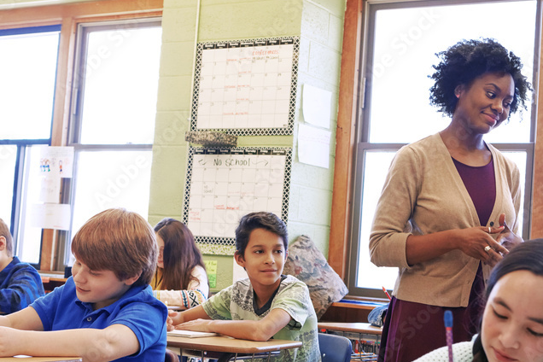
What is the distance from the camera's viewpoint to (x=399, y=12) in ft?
15.5

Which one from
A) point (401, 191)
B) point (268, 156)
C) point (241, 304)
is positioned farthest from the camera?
point (268, 156)

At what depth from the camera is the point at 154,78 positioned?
220 inches

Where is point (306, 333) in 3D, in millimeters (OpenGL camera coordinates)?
(119, -511, -2663)

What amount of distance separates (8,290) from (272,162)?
1.57 m

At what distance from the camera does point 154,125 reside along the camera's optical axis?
490cm

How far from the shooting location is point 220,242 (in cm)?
451

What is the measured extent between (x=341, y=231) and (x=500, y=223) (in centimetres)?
270

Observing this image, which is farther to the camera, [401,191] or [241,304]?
[241,304]

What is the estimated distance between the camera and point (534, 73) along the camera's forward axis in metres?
4.22

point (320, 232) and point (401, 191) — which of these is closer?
point (401, 191)

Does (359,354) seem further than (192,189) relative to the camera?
No

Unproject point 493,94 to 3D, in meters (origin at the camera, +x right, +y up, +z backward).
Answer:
(0.57, 0.22, -2.03)

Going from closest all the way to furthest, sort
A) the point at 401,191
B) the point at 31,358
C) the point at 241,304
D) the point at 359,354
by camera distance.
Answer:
the point at 31,358 < the point at 401,191 < the point at 241,304 < the point at 359,354

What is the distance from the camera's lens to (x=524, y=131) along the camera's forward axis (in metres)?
4.25

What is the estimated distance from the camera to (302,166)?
4458mm

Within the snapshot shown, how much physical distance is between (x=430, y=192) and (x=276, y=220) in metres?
0.94

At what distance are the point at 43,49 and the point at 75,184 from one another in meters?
1.14

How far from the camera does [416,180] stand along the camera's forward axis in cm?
203

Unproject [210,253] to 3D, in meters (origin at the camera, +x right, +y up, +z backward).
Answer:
(-0.34, -0.41, -4.54)

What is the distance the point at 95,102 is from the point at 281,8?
6.27 ft

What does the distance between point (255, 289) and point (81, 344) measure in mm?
1229

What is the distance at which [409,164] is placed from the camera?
2023 mm
